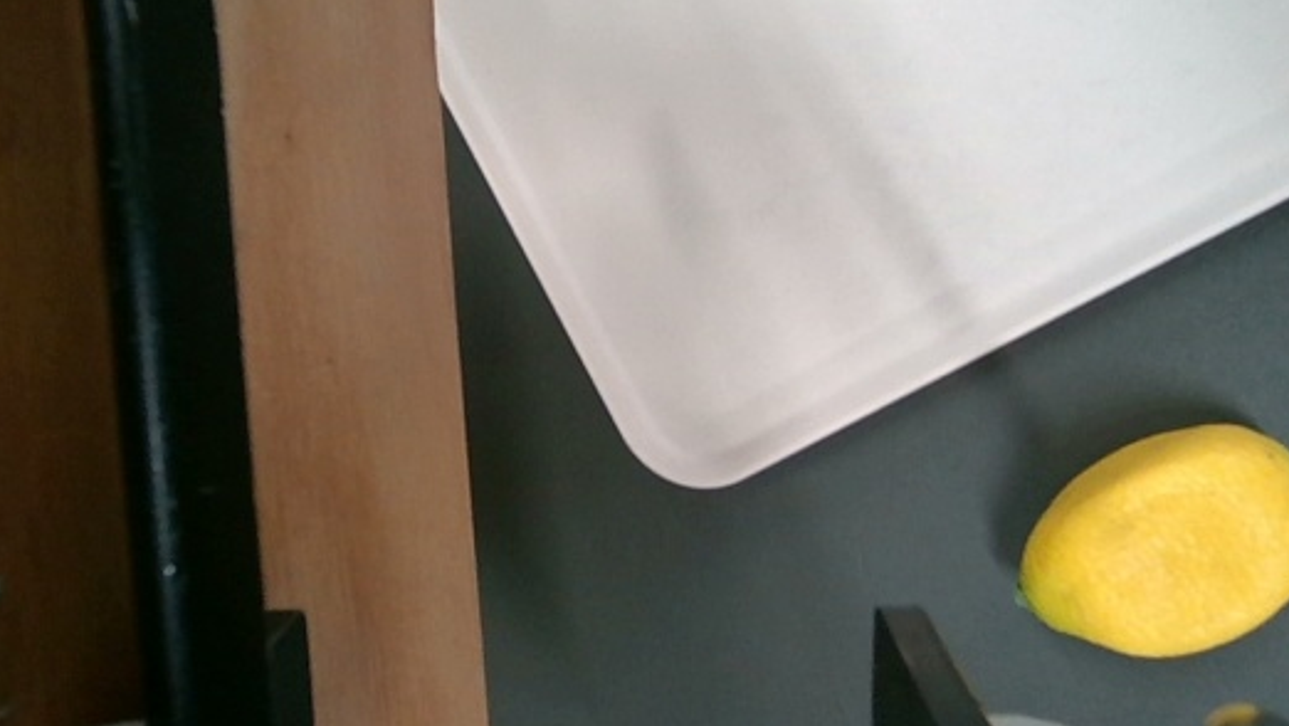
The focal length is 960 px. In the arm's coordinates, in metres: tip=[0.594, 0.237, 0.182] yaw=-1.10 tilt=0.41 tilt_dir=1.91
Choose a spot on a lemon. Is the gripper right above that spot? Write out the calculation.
Lemon: at (1171, 539)
Where the gripper would land: (840, 408)
Error right in the image ≈ 0.100 m
Error up in the image ≈ -0.025 m
Image right, in the arm's axes = (cos(yaw), sin(yaw)) = (cos(-1.10), sin(-1.10)) = (0.454, -0.891)
Image up, in the arm's axes = (-sin(yaw), cos(yaw)) = (0.891, 0.454)
Move = error right · image right + error up · image up = 0.100 · (0.454, -0.891) + (-0.025) · (0.891, 0.454) = (0.023, -0.100) m
Goal = tip + move = (0.594, 0.237) + (0.023, -0.100) = (0.617, 0.137) m
Length of the move = √(0.023² + (-0.100)²) = 0.103 m
Lined up (within 0.02 m)? 0.103 ≥ 0.02, so no
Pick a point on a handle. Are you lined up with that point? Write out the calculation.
Handle: at (151, 272)
Where the gripper would land: (840, 408)
Error right in the image ≈ -0.017 m
Error up in the image ≈ 0.060 m
Image right, in the arm's axes = (cos(yaw), sin(yaw)) = (cos(-1.10), sin(-1.10)) = (0.454, -0.891)
Image up, in the arm's axes = (-sin(yaw), cos(yaw)) = (0.891, 0.454)
Move = error right · image right + error up · image up = -0.017 · (0.454, -0.891) + 0.060 · (0.891, 0.454) = (0.046, 0.042) m
Goal = tip + move = (0.594, 0.237) + (0.046, 0.042) = (0.640, 0.279) m
Length of the move = √(0.046² + 0.042²) = 0.062 m
Lined up (within 0.02 m)? 0.062 ≥ 0.02, so no
